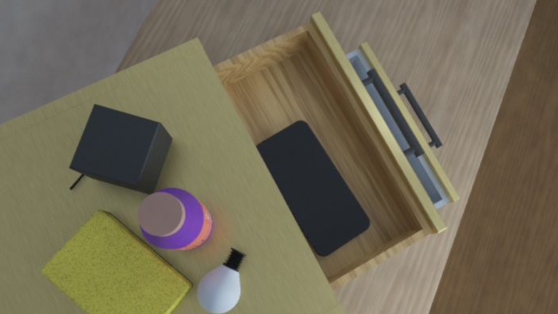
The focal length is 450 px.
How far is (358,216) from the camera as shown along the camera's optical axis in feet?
1.724

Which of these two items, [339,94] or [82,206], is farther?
[339,94]

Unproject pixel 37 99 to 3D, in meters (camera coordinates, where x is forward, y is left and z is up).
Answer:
(1.229, 0.634, 0.152)

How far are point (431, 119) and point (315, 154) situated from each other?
12.64 inches

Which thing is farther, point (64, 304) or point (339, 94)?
point (339, 94)

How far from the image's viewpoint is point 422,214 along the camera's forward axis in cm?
48.2

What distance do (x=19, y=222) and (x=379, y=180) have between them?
1.239 feet

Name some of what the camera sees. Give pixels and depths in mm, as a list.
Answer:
- phone (313, 188): 530 mm
- sponge (117, 279): 402 mm
- bulb (221, 285): 395 mm
- cube (122, 149): 394 mm

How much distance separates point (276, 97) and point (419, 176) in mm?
286

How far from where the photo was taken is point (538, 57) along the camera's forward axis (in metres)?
1.793

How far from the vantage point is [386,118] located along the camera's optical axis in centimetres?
71.6

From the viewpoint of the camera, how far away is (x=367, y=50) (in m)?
0.694

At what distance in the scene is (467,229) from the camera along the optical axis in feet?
5.362

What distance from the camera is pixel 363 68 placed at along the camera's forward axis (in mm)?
707

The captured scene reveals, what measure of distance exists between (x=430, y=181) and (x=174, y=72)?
1.353 feet

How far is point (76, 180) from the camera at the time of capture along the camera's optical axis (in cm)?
44.3

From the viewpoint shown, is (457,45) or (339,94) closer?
(339,94)

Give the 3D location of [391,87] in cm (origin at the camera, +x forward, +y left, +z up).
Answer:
(68.3, -17.3, 10.7)
